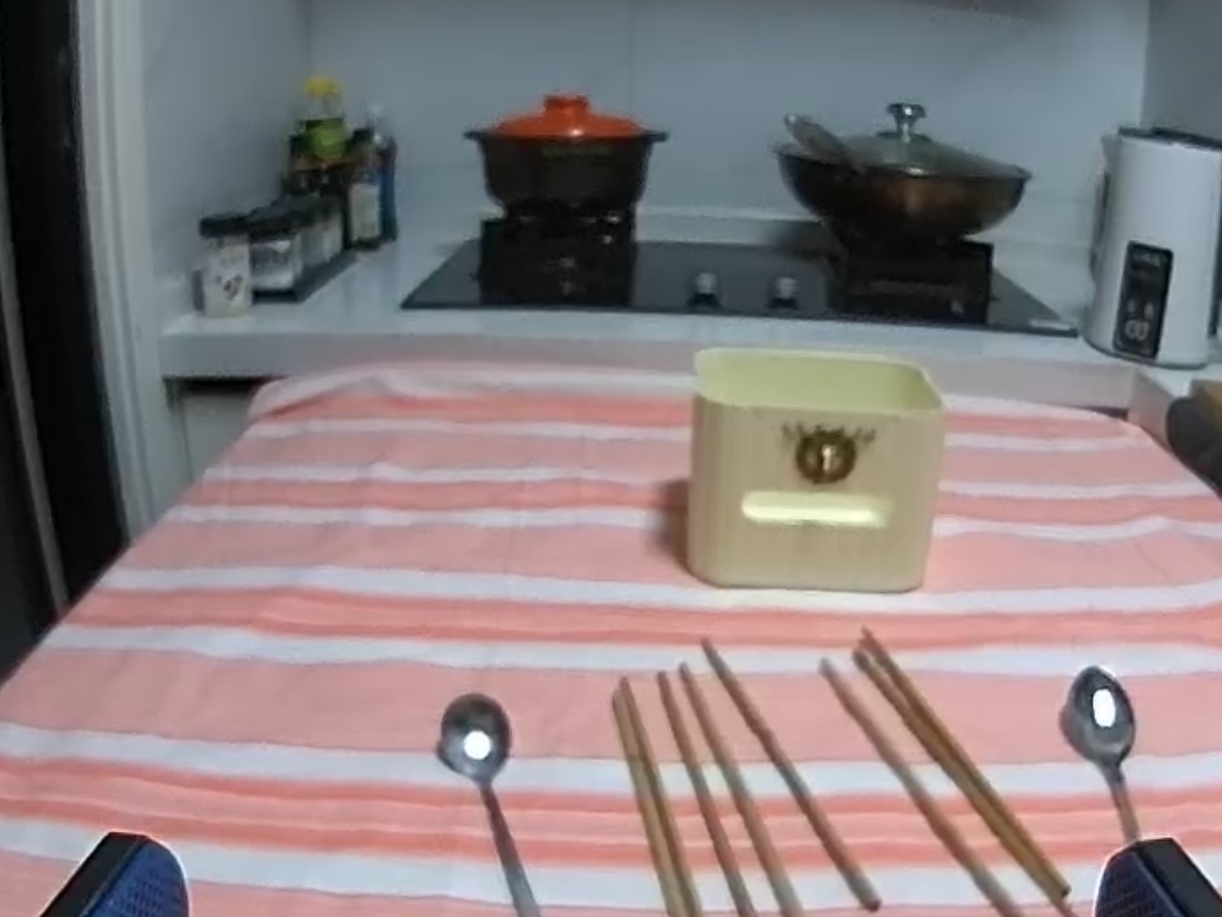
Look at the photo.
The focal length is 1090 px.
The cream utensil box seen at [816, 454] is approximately 157 mm in width.
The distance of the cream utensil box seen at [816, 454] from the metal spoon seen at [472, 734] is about 281 mm.
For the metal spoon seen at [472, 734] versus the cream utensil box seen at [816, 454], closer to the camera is the metal spoon.
